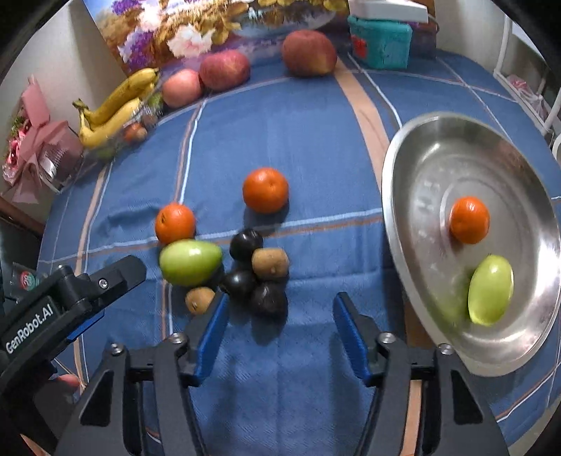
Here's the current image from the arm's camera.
the dark round fruit @ (248, 239) camera range (cm)	15.4
approx. length of the dark round fruit @ (248, 239) (cm)	2.7
camera depth of the plate @ (443, 157) (cm)	15.3
the green fruit @ (188, 262) distance from viewpoint (cm)	15.0
width of the dark round fruit @ (248, 239) (cm)	1.9
